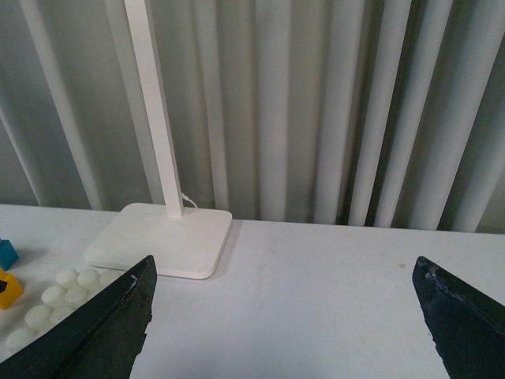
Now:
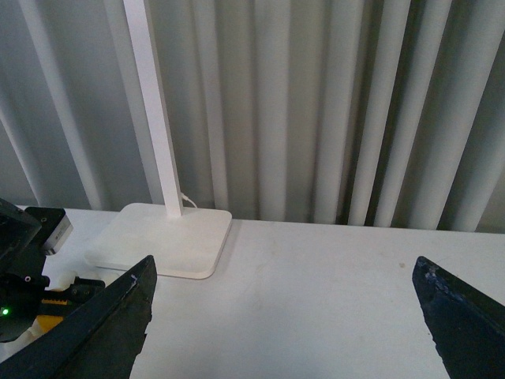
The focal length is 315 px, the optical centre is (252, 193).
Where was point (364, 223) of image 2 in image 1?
[364, 224]
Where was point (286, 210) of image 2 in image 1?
[286, 210]
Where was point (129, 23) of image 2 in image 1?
[131, 22]
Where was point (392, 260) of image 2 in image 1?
[392, 260]
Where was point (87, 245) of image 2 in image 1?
[87, 244]
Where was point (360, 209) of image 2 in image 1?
[361, 210]
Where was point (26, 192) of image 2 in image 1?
[26, 191]
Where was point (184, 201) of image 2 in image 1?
[184, 201]
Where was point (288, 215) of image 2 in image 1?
[288, 216]
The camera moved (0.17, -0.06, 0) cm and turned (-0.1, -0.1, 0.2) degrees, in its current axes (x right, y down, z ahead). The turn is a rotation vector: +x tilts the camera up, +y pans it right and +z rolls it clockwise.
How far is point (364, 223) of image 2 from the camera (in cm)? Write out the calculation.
Same point in image 1: (364, 224)
Lens distortion: small
Without the rotation = (364, 224) rotated by (0.1, 0.1, -0.2) degrees = (365, 223)
Shift in x = 365 - 364 = 1 px, too small to triangulate
Estimated depth ≈ 62.5 cm
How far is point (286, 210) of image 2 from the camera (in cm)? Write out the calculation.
Same point in image 1: (286, 210)
Lens distortion: small
Without the rotation = (286, 210) rotated by (0.1, 0.1, -0.2) degrees = (287, 209)
Shift in x = 287 - 286 = 1 px, too small to triangulate
Estimated depth ≈ 64.5 cm
